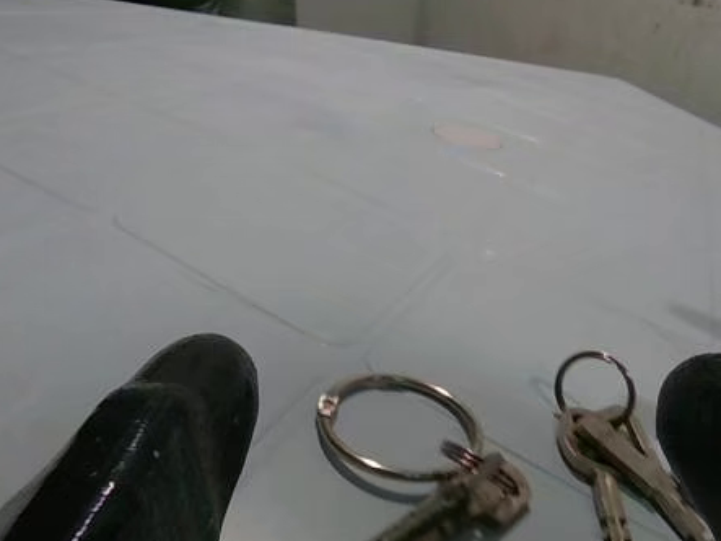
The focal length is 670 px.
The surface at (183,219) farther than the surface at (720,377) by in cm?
18.1 cm
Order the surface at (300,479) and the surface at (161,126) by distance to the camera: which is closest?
The surface at (300,479)
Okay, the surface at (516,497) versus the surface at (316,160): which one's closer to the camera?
The surface at (516,497)
